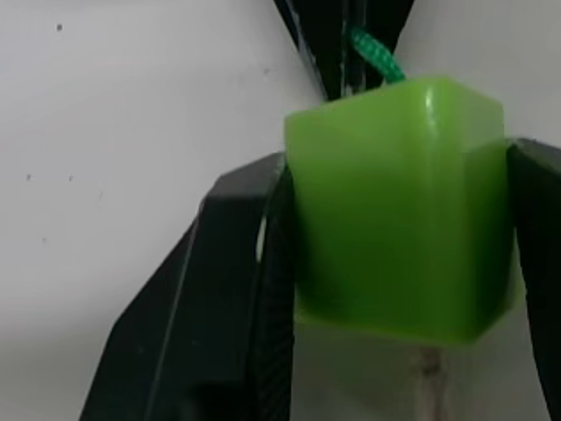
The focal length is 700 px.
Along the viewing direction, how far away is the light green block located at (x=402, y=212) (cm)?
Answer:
approximately 8 cm
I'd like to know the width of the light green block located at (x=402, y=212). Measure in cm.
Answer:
approximately 3 cm
